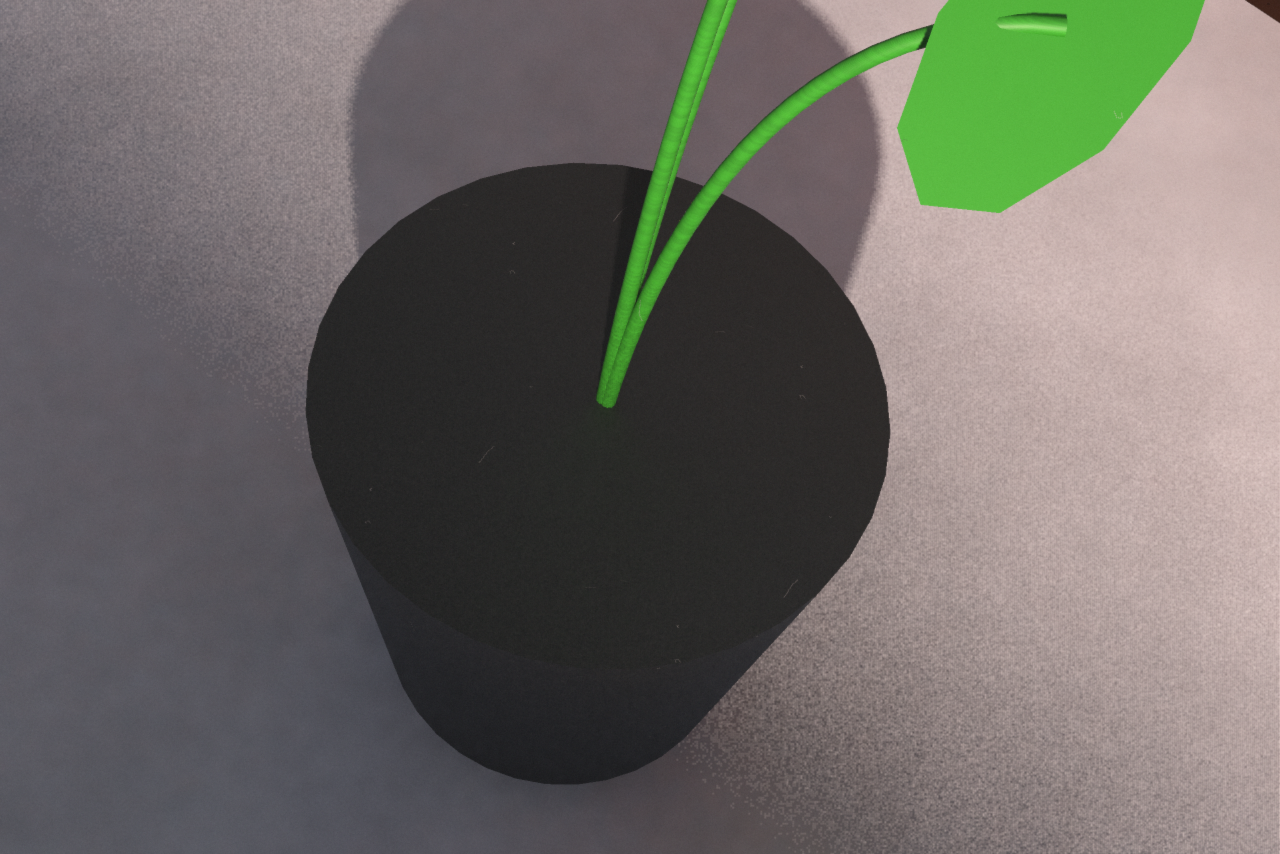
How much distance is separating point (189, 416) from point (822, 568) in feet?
0.78

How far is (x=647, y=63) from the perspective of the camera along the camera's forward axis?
2.542 feet

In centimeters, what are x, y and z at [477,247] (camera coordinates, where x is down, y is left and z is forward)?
(-4.5, 4.1, 57.3)

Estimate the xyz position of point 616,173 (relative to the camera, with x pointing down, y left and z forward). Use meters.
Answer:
(-0.066, 0.006, 0.590)

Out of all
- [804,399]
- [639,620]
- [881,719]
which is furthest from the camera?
[881,719]

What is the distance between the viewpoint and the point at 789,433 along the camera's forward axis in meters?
0.56

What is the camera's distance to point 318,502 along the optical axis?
677 mm

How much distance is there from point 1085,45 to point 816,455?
0.509 feet

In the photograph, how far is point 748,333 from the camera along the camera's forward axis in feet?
1.87

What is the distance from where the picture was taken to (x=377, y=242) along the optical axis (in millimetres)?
571

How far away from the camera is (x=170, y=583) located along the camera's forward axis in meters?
0.66

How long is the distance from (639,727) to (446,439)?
9.5cm

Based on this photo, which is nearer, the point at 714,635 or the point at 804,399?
the point at 714,635

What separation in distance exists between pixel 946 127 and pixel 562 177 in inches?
7.16

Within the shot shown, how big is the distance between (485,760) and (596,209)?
16.0 cm

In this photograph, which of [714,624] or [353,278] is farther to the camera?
[353,278]

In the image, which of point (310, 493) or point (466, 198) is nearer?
point (466, 198)

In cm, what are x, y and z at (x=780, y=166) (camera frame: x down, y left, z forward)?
(-8.7, -4.7, 75.9)

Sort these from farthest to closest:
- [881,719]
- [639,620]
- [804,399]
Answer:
1. [881,719]
2. [804,399]
3. [639,620]

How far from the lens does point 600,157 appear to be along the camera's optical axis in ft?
2.47

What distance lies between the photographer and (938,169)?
42.2 cm

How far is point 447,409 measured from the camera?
54.9 cm

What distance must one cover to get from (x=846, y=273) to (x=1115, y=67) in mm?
315
